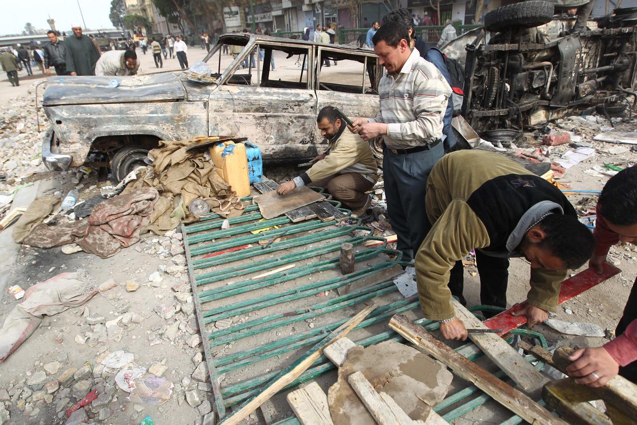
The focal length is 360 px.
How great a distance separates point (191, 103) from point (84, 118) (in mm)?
1176

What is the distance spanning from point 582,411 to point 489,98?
6120mm

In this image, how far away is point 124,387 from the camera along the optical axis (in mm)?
2008

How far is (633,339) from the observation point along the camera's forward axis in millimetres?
1470

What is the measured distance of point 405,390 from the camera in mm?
1650

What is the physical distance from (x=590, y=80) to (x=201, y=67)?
8.36 meters

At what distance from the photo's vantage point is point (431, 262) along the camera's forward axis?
1723 millimetres

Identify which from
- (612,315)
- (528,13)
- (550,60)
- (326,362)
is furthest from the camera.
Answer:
(550,60)

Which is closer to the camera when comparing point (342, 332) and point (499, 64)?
point (342, 332)

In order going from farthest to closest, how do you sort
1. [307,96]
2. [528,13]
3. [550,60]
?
[550,60] → [528,13] → [307,96]

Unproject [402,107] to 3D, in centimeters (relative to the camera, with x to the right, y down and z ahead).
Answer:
(59, -74, 253)

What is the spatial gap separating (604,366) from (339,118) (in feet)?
9.48

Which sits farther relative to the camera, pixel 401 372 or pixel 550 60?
pixel 550 60

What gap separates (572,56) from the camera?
273 inches

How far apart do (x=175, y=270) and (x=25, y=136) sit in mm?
7060

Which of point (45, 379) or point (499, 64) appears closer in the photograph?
point (45, 379)

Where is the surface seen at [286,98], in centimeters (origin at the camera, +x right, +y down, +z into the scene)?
(-41, -147, 463)

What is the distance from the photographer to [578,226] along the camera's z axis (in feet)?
4.96

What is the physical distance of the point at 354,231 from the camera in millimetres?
3564

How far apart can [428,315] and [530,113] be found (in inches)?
271

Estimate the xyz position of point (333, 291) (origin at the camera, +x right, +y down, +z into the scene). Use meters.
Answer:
(0.11, 0.59, 2.69)

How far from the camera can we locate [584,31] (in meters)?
7.57

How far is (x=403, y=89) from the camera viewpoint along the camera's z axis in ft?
8.09
